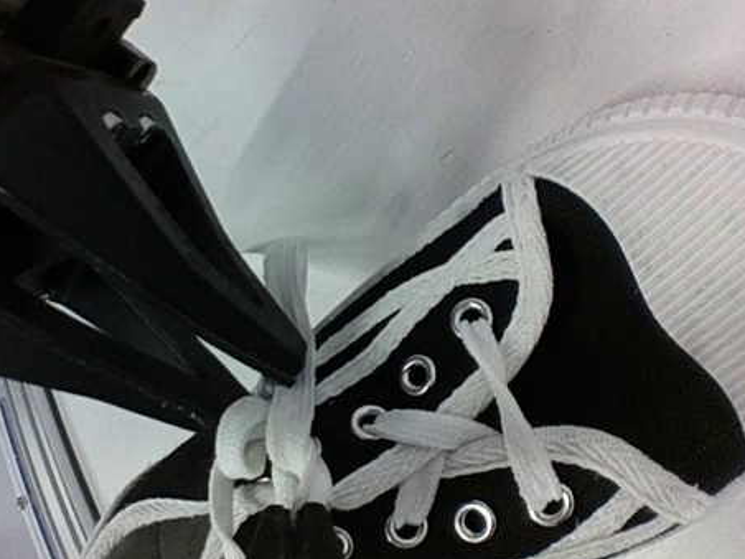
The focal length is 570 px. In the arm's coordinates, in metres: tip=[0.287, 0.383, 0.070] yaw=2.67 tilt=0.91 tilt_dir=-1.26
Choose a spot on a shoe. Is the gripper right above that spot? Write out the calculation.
Shoe: pixel (597, 350)
Spot straight below the gripper: (362, 499)
Error right in the picture ≈ 0.042 m
Error up in the picture ≈ 0.029 m
Picture right, in the arm's axes = (cos(yaw), sin(yaw)) = (cos(2.67), sin(2.67)) = (-0.891, 0.454)
Picture up, in the arm's axes = (-sin(yaw), cos(yaw)) = (-0.454, -0.891)
Move = error right × picture right + error up × picture up = 0.042 × (-0.891, 0.454) + 0.029 × (-0.454, -0.891) = (-0.051, -0.007) m
Goal = tip + move = (0.287, 0.383) + (-0.051, -0.007) = (0.236, 0.376) m
Length of the move = √((-0.051)² + (-0.007)²) = 0.051 m
Lined up (within 0.02 m)? 0.051 ≥ 0.02, so no
